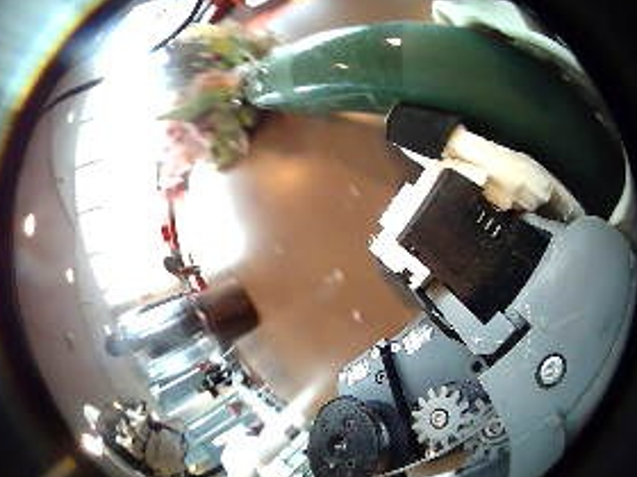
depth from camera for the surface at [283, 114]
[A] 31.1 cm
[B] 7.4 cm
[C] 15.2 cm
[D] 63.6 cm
C

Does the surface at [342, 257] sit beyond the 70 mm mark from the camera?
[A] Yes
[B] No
A

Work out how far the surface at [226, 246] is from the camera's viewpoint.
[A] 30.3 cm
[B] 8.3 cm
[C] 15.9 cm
A

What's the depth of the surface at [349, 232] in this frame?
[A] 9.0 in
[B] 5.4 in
B

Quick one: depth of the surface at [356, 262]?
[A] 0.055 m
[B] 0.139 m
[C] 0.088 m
B

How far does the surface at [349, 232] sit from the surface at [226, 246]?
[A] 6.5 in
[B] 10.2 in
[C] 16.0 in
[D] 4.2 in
B

